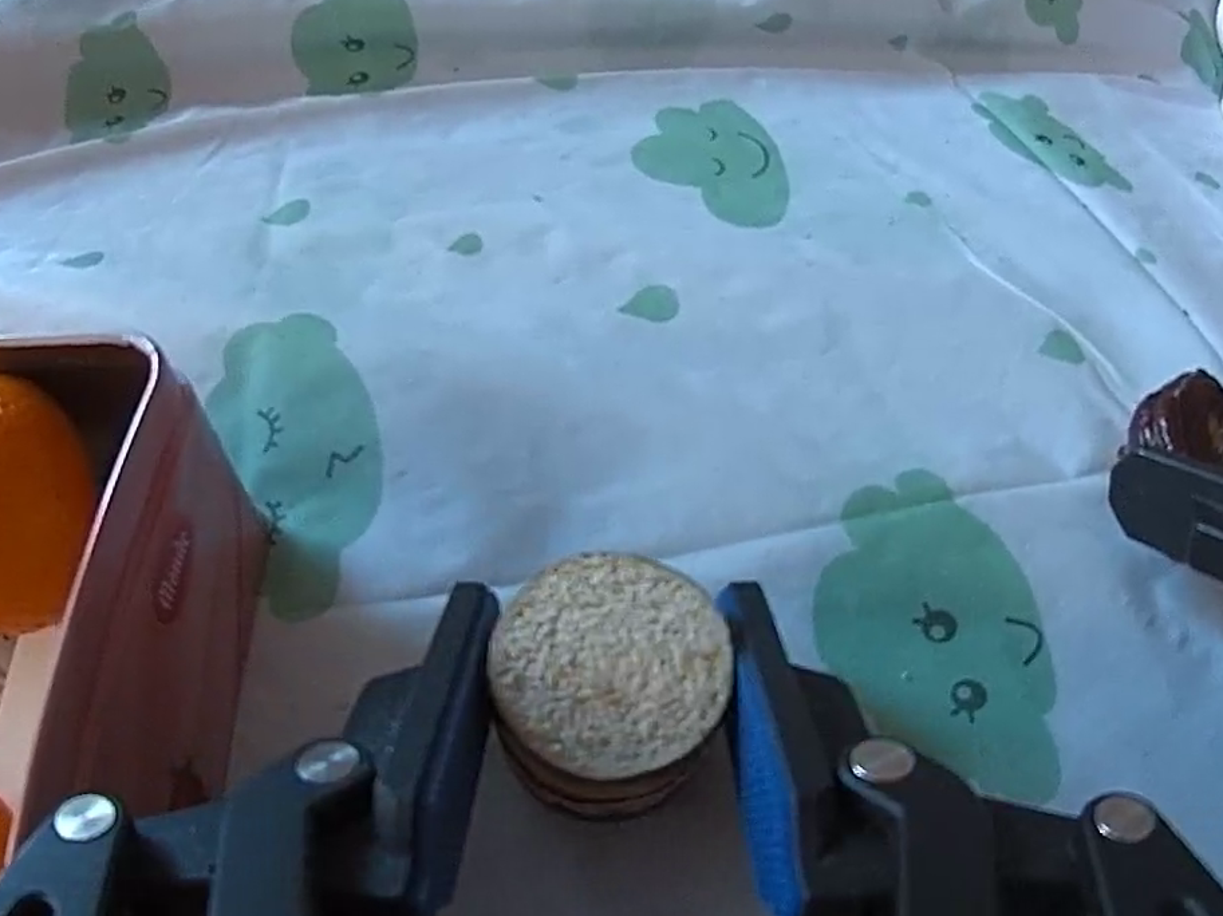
Is the round sesame-topped cake at (610,660) wider than a width of 20 millimeters? (yes/no) yes
For the pink tin at (148,504), the stationary target, which direction must the round sesame-topped cake at (610,660) be moved horizontally in the image? left
The pink tin at (148,504) won't move. To reach it, does the round sesame-topped cake at (610,660) go up or down in the image? up
